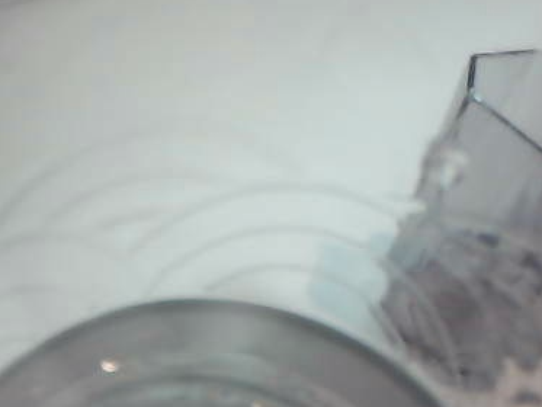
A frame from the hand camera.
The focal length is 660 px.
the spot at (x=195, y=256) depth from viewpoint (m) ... 0.275
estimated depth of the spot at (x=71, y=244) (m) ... 0.268
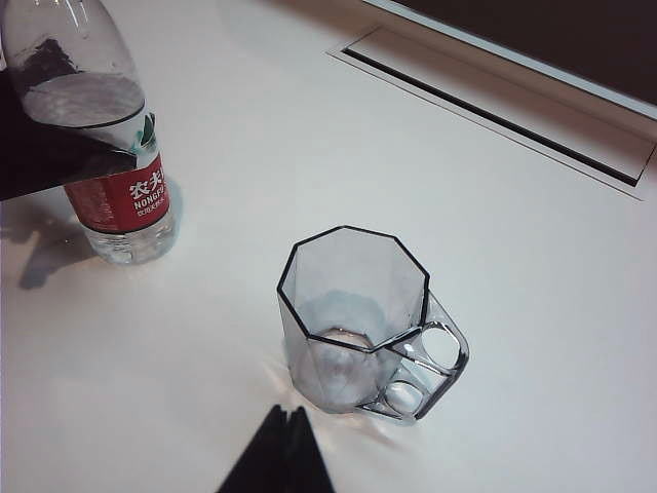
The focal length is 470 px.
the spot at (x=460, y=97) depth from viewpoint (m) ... 0.546
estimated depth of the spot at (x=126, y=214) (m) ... 0.317
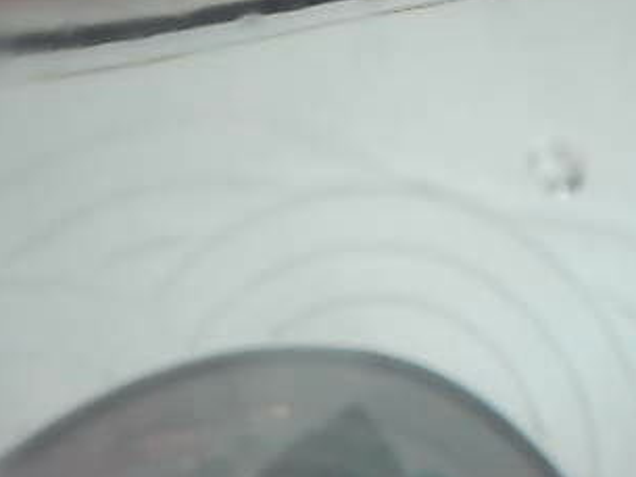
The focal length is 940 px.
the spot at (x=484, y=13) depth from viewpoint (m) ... 0.421
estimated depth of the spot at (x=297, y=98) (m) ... 0.361
